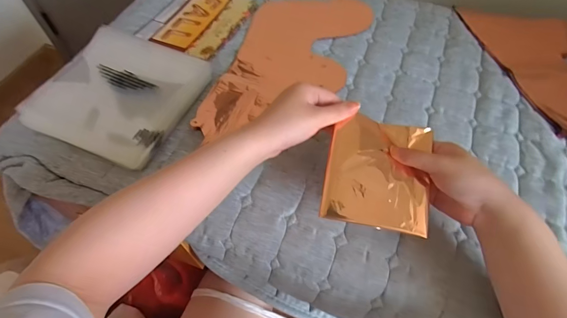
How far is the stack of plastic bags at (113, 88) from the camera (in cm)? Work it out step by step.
Endpoints: (18, 117), (210, 65)
True span ≈ 32.0 cm
Apparent span = √((210 − 18)² + (117 − 65)²) = 199 px
Focal length ≈ 330 px
Distance = focal length × true span ÷ apparent span = 330 × 32.0 ÷ 199 = 53.1 cm
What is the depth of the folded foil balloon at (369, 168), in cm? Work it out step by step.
Endpoints: (325, 171), (428, 193)
True span ≈ 12.3 cm
Apparent span = √((428 − 325)² + (193 − 171)²) = 105 px
Distance = focal length × true span ÷ apparent span = 330 × 12.3 ÷ 105 = 38.7 cm
